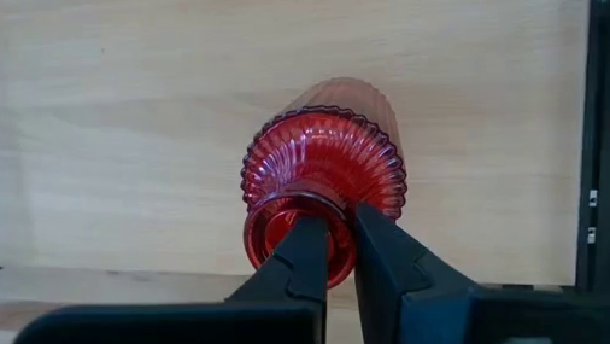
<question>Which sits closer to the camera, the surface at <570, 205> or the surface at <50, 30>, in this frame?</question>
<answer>surface at <570, 205></answer>
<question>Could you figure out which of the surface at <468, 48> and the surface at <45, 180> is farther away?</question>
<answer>surface at <45, 180></answer>
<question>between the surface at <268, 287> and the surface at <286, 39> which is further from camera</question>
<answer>surface at <286, 39></answer>
